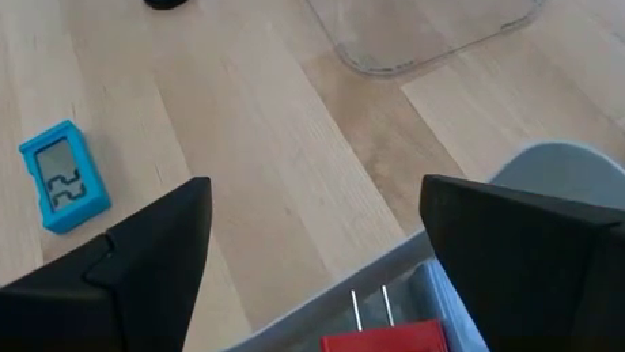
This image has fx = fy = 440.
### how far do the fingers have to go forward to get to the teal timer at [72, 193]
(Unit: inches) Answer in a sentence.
The gripper's remaining advance to be level with the teal timer at [72, 193] is 5.1 in.

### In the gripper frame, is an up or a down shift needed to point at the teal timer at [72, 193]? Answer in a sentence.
For pointing at the teal timer at [72, 193], the required vertical shift in the gripper's own frame is down.

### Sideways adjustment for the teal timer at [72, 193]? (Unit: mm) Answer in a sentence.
To be in line with the teal timer at [72, 193], the fingertips should slide 132 mm to the left.

